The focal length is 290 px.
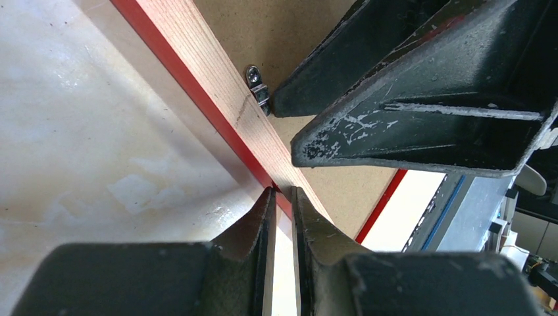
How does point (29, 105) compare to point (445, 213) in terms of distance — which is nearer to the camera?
point (29, 105)

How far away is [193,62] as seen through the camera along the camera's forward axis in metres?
0.10

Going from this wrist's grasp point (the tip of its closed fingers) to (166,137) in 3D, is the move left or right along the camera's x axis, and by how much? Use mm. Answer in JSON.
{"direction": "left", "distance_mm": 49}

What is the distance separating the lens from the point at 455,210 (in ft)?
1.55

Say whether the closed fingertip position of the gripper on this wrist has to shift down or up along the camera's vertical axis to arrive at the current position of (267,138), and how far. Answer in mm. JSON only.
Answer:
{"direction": "up", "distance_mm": 28}

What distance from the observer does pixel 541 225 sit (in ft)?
11.73

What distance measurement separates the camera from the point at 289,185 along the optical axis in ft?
0.49

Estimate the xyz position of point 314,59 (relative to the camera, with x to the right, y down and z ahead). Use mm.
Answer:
(13, -42, 122)

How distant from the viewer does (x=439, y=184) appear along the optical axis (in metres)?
0.39

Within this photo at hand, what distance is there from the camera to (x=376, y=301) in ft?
0.10

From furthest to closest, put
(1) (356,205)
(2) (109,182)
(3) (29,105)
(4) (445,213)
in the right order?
(4) (445,213), (1) (356,205), (2) (109,182), (3) (29,105)

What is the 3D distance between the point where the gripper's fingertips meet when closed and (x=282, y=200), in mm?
8

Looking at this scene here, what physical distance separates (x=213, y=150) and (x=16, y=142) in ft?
0.23

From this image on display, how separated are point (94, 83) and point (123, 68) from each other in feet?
0.04

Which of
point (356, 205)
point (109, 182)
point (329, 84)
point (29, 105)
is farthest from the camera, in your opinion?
point (356, 205)

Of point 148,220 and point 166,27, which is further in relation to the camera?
point 148,220

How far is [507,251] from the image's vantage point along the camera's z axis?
3.029 feet

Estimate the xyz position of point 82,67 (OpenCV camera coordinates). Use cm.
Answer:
(-6.6, -3.0, 9.2)

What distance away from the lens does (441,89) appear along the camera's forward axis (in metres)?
0.09

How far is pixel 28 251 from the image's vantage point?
0.315 ft

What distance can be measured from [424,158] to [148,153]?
106 millimetres

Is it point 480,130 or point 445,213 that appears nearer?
point 480,130

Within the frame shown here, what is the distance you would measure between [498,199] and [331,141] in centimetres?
88.1

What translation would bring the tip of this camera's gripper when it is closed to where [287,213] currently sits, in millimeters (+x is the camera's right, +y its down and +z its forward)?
(2, 14, 21)

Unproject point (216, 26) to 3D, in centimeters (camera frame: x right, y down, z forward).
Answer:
(-2.7, -5.3, 11.4)

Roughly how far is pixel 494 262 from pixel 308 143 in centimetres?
6.8

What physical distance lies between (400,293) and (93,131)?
108 millimetres
